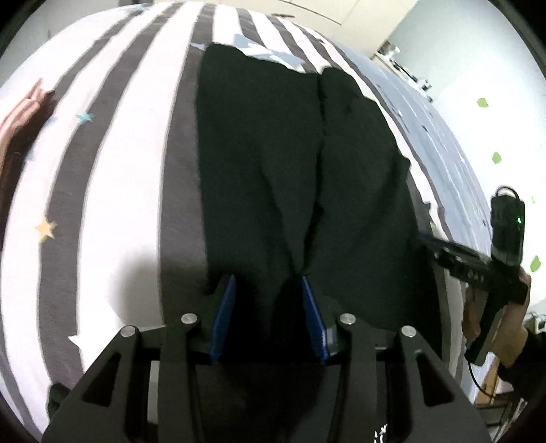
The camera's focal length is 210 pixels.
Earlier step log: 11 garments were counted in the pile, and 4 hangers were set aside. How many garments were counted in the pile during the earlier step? 11 garments
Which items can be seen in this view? A black garment, a striped bed sheet with stars, a gripper with blue-tipped fingers, another dark gripper-like device at the right, and part of a person's hand are visible.
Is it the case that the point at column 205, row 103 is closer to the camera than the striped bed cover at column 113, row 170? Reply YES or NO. NO.
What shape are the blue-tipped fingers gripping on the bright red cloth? The cloth is black, not red.
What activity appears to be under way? A dark garment appears to be being folded or arranged on a bed.
